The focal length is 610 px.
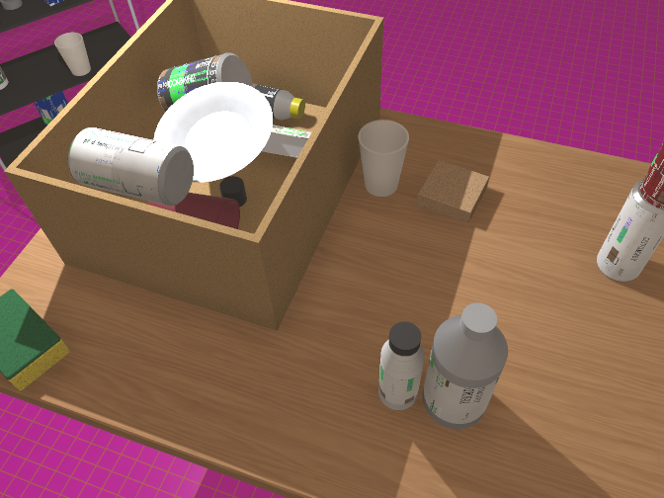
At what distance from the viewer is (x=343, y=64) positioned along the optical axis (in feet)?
2.884

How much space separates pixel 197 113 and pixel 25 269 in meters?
0.301

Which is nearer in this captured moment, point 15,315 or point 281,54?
point 15,315

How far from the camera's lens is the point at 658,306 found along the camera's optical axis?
28.41 inches

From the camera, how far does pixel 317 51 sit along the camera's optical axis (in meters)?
0.878

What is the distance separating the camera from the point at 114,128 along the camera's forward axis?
0.799 m

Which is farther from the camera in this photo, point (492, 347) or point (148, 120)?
point (148, 120)

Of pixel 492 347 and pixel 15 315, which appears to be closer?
pixel 492 347

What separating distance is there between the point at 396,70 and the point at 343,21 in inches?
69.34

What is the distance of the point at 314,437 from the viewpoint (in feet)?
2.100

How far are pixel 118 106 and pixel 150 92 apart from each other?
73mm

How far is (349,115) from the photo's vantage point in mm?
771

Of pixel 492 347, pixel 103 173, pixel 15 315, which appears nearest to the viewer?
pixel 492 347

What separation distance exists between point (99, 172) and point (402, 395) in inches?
15.71

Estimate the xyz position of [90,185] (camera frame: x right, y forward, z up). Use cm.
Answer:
(-26.9, 67.9, 7.1)

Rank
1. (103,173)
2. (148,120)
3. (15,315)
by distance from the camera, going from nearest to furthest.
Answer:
1. (103,173)
2. (15,315)
3. (148,120)

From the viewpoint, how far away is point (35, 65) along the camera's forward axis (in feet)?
6.080

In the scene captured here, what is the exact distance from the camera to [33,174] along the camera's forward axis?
64.9 centimetres

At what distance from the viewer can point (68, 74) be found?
1.821 m

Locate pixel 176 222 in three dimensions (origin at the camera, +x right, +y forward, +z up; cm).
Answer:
(-15.5, 60.9, 2.6)

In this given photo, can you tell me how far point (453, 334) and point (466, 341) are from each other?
1.6 cm

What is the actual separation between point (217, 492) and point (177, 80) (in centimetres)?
109.7

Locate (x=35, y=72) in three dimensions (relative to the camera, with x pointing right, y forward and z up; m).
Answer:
(-0.891, 1.832, 0.529)
